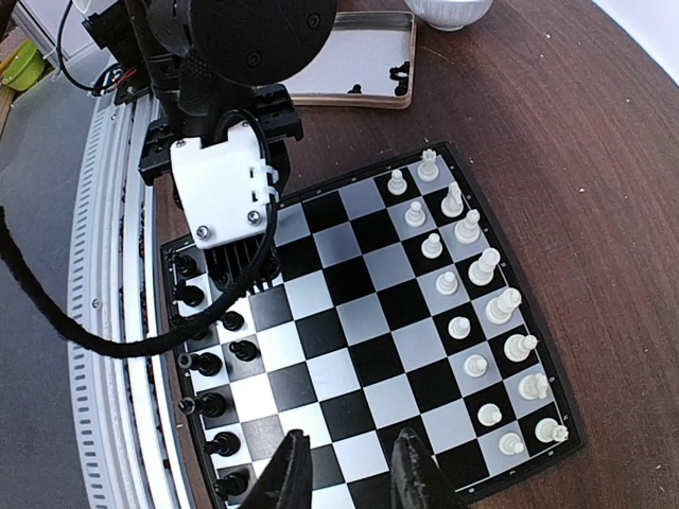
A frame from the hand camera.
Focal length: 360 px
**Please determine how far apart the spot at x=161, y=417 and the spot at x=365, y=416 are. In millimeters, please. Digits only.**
179

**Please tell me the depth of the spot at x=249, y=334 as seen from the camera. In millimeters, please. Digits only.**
264

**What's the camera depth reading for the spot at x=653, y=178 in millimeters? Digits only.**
280

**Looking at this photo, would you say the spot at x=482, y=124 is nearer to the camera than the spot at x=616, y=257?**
no

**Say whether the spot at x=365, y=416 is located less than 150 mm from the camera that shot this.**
no

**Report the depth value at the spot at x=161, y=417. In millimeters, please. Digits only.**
264

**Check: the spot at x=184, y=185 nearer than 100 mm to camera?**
no

